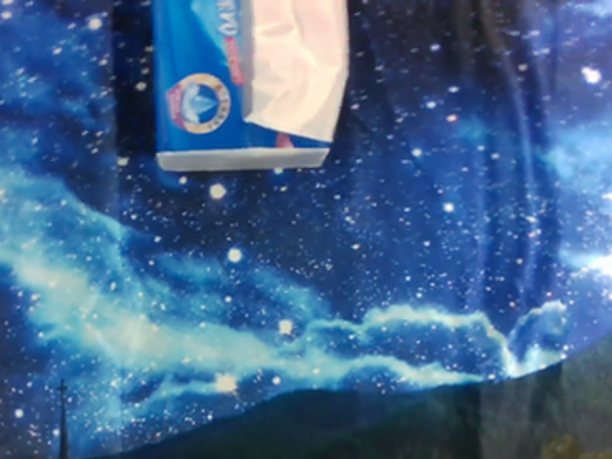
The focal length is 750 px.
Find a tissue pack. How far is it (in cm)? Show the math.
Position in the image: (250, 55)
Edges: (155, 85), (343, 85)
Apparent span = 343 - 155 = 188 px
Real span ≈ 9.9 cm
Depth = focal length · real span / apparent span = 750 · 9.9 / 188 = 39.5 cm
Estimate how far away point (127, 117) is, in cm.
43.6
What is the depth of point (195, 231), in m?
0.440
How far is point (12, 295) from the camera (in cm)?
43.3
